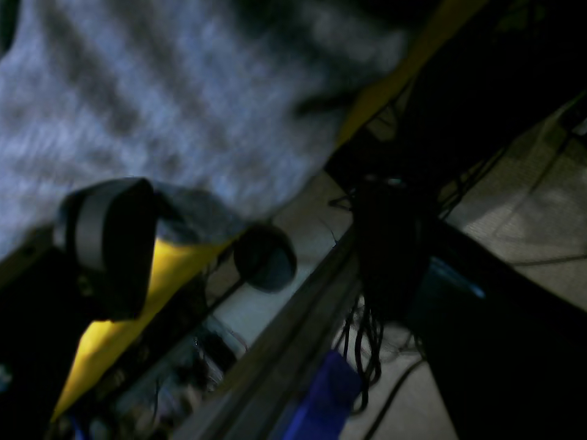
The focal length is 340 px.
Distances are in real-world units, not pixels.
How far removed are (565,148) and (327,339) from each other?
1.928ft

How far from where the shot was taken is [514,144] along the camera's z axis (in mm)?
673

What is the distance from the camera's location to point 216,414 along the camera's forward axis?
0.268m

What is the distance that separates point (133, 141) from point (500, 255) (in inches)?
32.41

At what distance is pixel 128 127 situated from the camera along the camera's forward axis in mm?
94

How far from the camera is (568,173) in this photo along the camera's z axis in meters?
0.648

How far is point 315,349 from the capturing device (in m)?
0.354

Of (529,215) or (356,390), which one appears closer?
(356,390)

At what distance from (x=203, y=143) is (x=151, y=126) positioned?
16mm

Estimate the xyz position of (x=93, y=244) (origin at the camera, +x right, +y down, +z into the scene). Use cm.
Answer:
(-4.1, 0.5, 6.6)

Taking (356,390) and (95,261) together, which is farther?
(356,390)

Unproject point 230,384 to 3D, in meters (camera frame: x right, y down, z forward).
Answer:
(-0.056, 0.145, 0.292)

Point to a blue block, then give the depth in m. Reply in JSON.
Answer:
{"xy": [323, 391], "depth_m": 0.335}

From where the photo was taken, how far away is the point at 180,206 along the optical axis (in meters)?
0.109

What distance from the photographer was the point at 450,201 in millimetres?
759

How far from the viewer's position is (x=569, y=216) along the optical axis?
2.193ft

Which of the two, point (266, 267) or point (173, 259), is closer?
point (173, 259)

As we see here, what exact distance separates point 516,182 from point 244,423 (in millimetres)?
682
